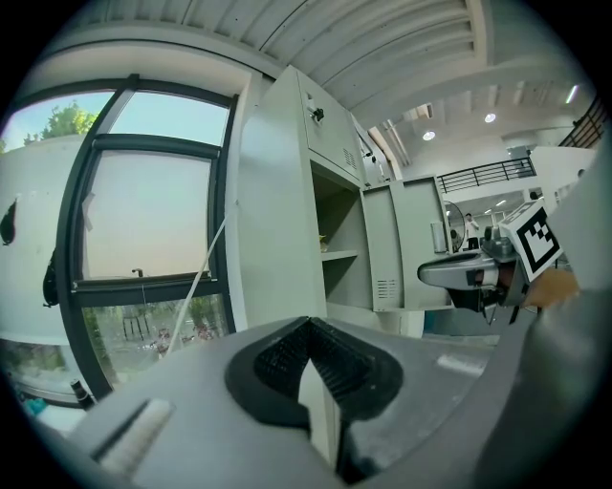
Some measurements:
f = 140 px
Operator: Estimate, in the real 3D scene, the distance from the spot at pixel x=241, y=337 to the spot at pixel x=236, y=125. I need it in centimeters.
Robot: Measured in 3D, the distance from the spot at pixel x=241, y=337 to the spot at pixel x=236, y=125 is 114.8 centimeters.
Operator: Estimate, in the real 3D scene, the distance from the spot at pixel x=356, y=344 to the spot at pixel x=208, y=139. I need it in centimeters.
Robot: Measured in 3D, the distance from the spot at pixel x=356, y=344 to the spot at pixel x=208, y=139 is 124.4 centimeters.
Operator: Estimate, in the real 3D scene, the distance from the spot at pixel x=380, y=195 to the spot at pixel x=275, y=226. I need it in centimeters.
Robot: Measured in 3D, the distance from the spot at pixel x=380, y=195 to the spot at pixel x=275, y=226 is 34.9 centimeters.
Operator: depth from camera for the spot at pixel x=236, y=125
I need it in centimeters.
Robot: In camera coordinates, the spot at pixel x=236, y=125 has a depth of 72.4 centimeters.
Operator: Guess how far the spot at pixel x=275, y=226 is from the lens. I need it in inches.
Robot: The distance from the camera to the spot at pixel x=275, y=226 is 13.1 inches.
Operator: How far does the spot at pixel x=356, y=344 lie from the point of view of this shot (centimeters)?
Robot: Relative to the camera, the spot at pixel x=356, y=344 sits at a depth of 6.5 centimeters.
